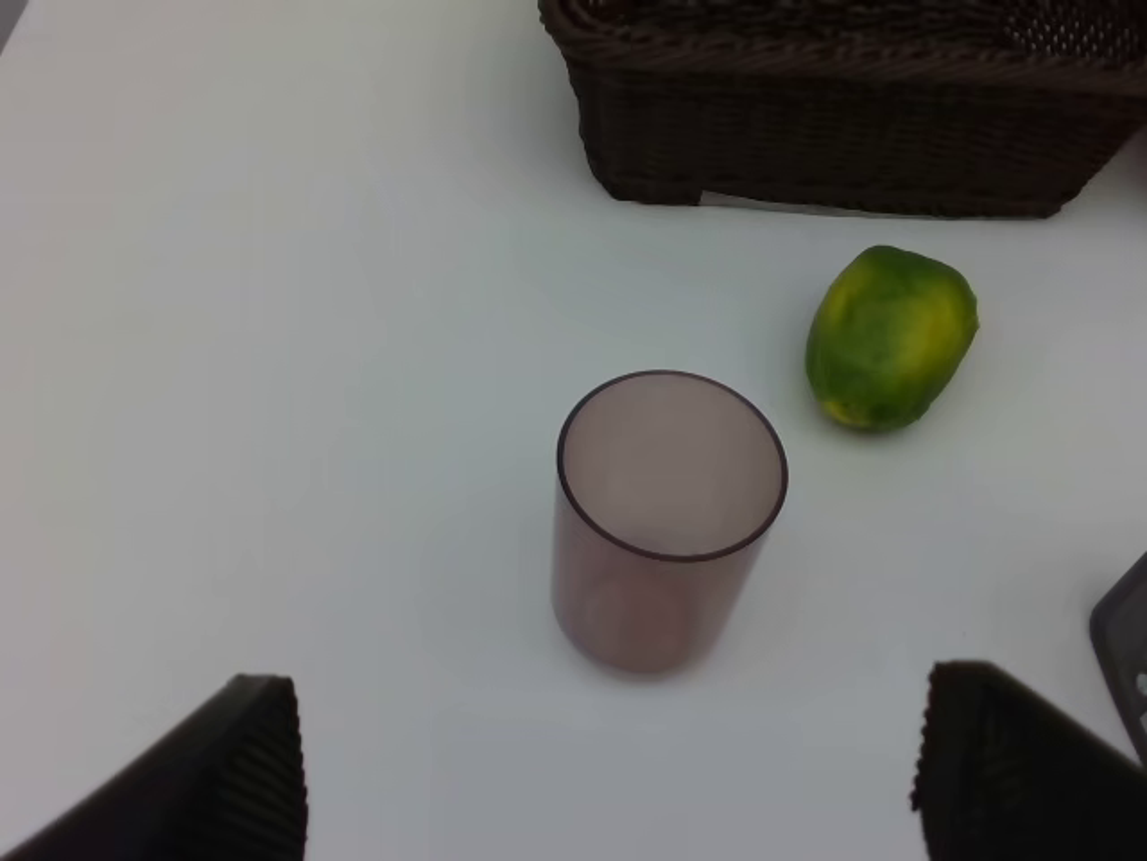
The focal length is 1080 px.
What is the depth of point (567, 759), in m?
0.374
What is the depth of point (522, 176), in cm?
54.3
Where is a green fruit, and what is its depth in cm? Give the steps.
Location: (889, 336)
Edge pixels: (837, 424), (933, 260)
Span in the image = √((933 − 837)² + (424 − 260)²) = 190 px
Physical span ≈ 7.7 cm
Depth = focal length × physical span ÷ span in the image = 1080 × 7.7 ÷ 190 = 43.8 cm
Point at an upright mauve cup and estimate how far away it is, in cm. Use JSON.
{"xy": [669, 519], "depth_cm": 38.6}
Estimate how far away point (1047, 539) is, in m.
0.443
